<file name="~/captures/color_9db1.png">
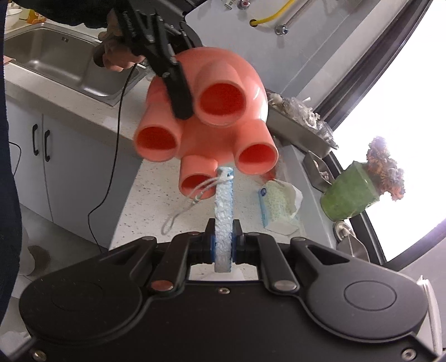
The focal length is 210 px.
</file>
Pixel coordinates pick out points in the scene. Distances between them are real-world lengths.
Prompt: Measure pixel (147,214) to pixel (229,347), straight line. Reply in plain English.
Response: Close to 338 mm.

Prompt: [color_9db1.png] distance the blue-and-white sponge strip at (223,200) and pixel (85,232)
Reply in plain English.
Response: My estimate is 951 mm.

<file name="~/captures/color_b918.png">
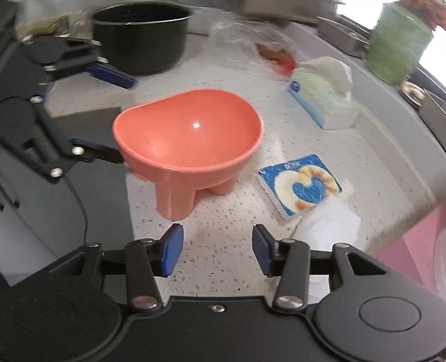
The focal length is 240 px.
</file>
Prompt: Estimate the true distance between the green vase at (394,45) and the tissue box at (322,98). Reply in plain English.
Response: 184 mm

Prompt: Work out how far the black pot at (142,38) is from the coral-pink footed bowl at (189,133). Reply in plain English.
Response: It's about 213 mm.

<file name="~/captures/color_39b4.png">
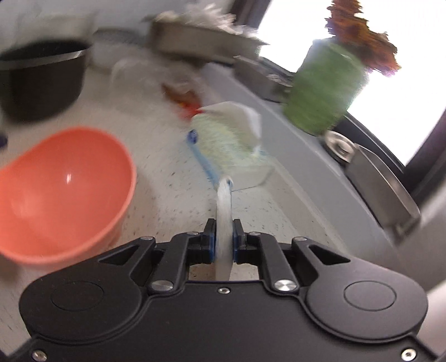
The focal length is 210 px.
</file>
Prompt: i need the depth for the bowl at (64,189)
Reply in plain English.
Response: That's 181 mm.

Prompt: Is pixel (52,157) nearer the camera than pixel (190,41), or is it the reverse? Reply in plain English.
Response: Pixel (52,157) is closest.

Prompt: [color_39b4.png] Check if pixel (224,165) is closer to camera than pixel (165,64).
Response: yep

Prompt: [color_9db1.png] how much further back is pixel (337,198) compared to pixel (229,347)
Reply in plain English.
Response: Roughly 437 mm farther from the camera.

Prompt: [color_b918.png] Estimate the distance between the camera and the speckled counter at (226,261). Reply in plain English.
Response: The camera is 221 mm from the speckled counter at (226,261).

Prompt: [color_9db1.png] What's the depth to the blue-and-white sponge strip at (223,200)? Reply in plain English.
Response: Maybe 115 mm.

